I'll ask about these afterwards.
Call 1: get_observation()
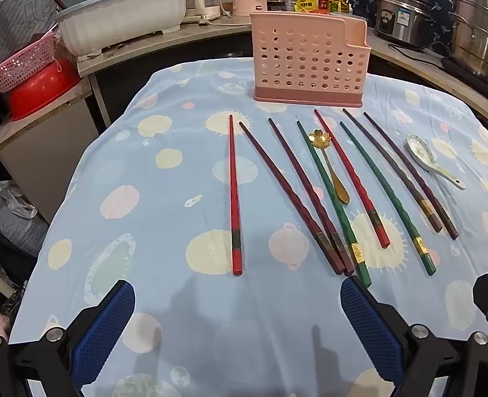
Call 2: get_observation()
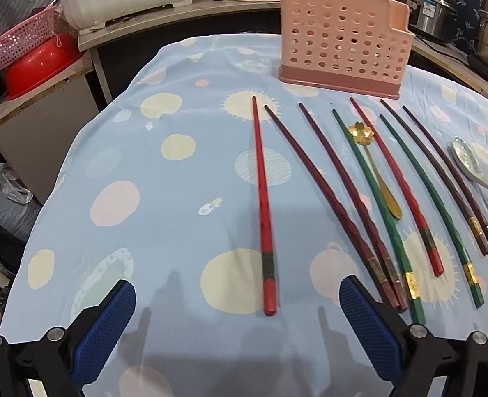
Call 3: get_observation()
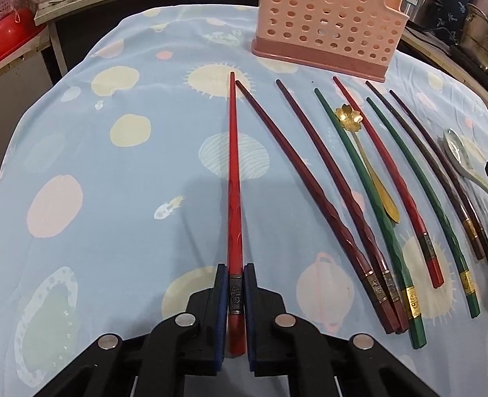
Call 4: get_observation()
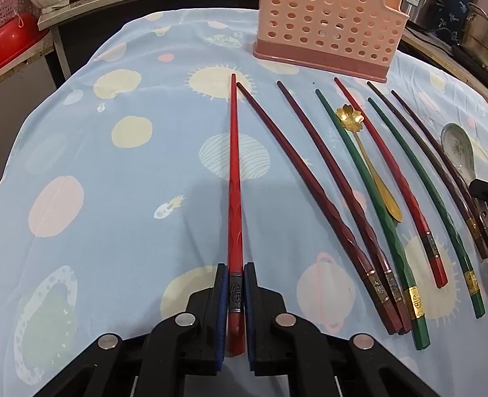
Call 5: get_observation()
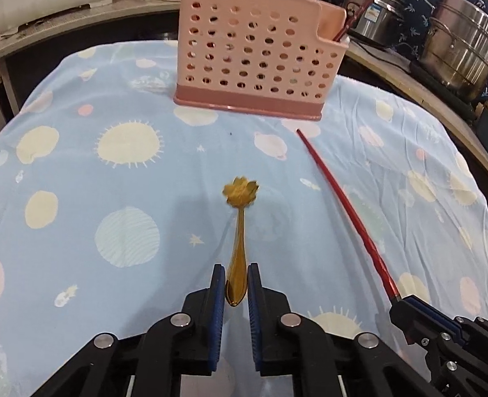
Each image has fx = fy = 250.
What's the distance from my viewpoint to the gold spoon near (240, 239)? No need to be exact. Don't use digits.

Eighteen centimetres.

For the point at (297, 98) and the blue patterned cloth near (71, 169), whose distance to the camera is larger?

The point at (297, 98).

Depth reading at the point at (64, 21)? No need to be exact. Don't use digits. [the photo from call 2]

Fifty-two centimetres.

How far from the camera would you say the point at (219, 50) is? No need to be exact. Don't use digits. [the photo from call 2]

Thirty-eight centimetres.

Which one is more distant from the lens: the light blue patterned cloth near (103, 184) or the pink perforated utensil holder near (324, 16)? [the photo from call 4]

The pink perforated utensil holder.

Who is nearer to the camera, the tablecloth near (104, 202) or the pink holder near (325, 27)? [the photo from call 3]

The tablecloth.

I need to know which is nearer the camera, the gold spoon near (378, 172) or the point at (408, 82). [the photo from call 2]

The gold spoon near (378, 172).

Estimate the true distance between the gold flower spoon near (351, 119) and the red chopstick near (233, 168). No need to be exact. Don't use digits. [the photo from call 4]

Twelve centimetres.

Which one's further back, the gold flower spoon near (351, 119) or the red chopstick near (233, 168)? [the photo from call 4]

The gold flower spoon.

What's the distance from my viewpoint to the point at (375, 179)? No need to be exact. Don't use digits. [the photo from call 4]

Seventeen centimetres.

